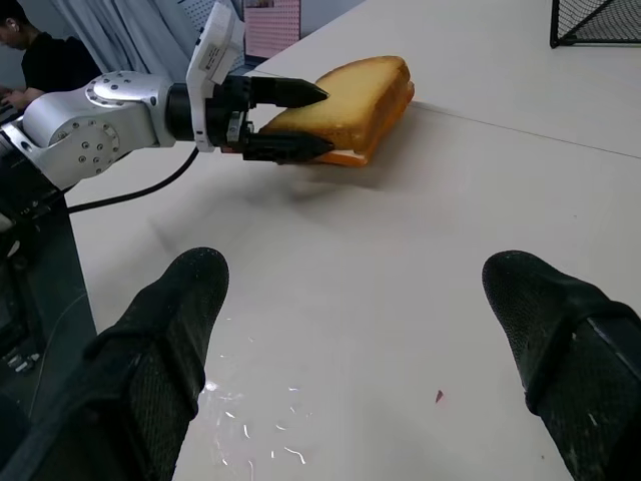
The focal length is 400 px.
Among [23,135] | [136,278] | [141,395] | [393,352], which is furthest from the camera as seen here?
[136,278]

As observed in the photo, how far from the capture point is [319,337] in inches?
9.84

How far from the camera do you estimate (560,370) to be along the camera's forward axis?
73 mm

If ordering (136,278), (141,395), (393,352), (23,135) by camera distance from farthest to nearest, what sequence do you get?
(136,278), (23,135), (393,352), (141,395)

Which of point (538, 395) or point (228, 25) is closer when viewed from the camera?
point (538, 395)

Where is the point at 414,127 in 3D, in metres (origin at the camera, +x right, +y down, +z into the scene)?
(0.097, -0.114, 0.392)

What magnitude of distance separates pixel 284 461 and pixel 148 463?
167mm

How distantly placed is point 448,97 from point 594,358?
399 millimetres

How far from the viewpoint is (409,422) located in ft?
0.647

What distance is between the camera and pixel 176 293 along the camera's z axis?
0.254 ft

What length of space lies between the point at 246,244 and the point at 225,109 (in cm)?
11.3

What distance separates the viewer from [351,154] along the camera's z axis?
0.335 m

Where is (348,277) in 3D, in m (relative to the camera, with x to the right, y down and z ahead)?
(0.022, 0.024, 0.276)

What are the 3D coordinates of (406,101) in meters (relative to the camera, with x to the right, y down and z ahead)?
(0.086, -0.135, 0.377)

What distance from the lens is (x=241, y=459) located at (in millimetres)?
216

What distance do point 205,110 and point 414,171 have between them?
18.2 cm

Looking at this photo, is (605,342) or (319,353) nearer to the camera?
(605,342)

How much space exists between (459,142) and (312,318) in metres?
0.211

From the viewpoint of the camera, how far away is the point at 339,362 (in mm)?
234

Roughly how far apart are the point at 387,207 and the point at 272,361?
0.151 metres

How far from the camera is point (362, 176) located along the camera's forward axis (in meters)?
0.363

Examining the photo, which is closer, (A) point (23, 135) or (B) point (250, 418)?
(B) point (250, 418)

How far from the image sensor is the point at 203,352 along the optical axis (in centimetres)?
8.5
